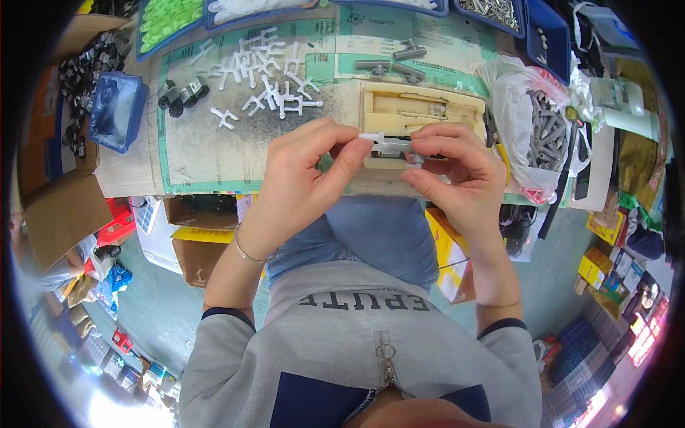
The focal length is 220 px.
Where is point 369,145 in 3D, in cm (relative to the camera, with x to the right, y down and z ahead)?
(1.7, -5.3, 16.2)

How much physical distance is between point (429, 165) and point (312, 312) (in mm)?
185

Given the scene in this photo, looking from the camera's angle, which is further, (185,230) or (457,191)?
(185,230)

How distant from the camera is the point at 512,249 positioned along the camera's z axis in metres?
0.572

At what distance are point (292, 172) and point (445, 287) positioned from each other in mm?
793

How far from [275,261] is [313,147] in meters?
0.299

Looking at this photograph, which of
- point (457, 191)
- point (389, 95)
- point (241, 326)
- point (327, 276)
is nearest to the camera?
point (457, 191)

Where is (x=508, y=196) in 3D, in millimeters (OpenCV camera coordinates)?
(239, -27, 258)

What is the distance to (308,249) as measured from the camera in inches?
15.06

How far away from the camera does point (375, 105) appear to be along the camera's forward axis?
203 mm

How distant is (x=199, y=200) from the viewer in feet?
2.220

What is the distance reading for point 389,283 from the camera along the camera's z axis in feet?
1.078

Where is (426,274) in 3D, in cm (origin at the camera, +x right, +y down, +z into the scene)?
(14.0, 10.7, 36.0)

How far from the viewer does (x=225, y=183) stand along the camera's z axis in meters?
0.241

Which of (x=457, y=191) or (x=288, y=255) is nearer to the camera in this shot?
(x=457, y=191)

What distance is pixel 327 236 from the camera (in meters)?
0.402

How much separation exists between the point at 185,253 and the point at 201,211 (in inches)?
6.91

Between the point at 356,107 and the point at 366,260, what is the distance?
9.12 inches

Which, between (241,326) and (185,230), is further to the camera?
(185,230)

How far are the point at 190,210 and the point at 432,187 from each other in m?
0.849

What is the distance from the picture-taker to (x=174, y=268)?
74.8 cm

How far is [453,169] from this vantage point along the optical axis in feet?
0.586

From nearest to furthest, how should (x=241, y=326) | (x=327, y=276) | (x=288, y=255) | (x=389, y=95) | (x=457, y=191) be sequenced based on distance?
(x=457, y=191) < (x=389, y=95) < (x=241, y=326) < (x=327, y=276) < (x=288, y=255)
